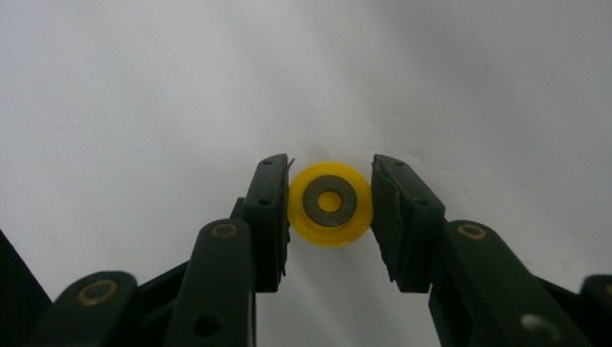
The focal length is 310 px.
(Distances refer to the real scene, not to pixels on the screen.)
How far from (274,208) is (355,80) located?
83 millimetres

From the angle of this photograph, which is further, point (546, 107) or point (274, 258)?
point (546, 107)

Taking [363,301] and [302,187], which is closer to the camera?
[302,187]

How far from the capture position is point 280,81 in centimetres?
13.7

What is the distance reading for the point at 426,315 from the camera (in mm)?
132

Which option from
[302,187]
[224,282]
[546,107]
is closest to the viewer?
[224,282]

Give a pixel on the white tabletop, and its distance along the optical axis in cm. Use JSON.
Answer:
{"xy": [146, 87], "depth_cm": 14.1}

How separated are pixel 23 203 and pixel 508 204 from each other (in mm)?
215

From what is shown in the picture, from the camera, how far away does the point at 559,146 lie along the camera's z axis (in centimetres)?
12.7

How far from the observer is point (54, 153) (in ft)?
0.472

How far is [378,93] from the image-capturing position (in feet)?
0.439

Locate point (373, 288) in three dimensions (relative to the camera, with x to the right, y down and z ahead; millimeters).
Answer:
(29, 49, 134)

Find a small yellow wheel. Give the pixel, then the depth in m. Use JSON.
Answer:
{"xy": [329, 203], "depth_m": 0.090}

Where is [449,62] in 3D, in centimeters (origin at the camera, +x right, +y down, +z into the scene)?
(6.1, -4.6, 13.1)

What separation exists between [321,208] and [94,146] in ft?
0.381

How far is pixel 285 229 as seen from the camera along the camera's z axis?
8.7 cm

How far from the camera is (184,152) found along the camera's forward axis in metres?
0.140

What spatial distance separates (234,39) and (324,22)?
0.040 metres

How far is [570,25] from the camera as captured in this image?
12.7 cm
